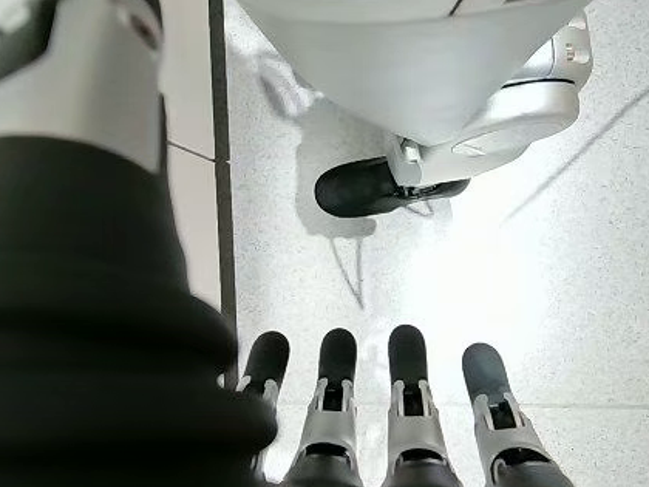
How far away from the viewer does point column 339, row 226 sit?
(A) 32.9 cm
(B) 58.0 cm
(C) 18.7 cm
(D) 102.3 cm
B
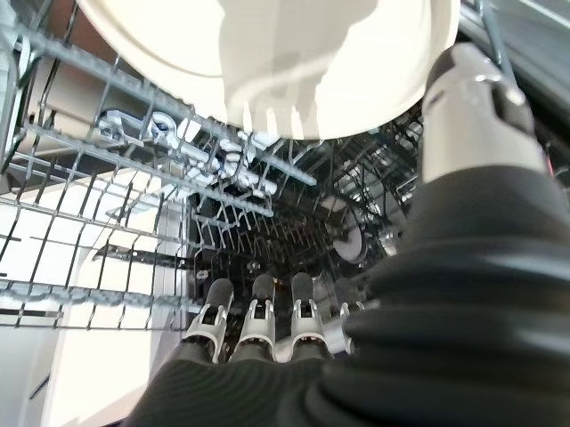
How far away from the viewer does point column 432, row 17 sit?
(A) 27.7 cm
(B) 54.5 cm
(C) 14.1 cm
C
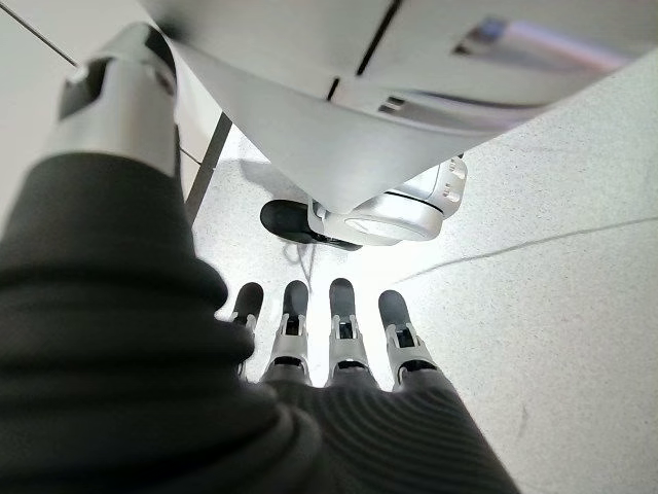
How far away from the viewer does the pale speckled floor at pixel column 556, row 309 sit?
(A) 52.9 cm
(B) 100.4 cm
A
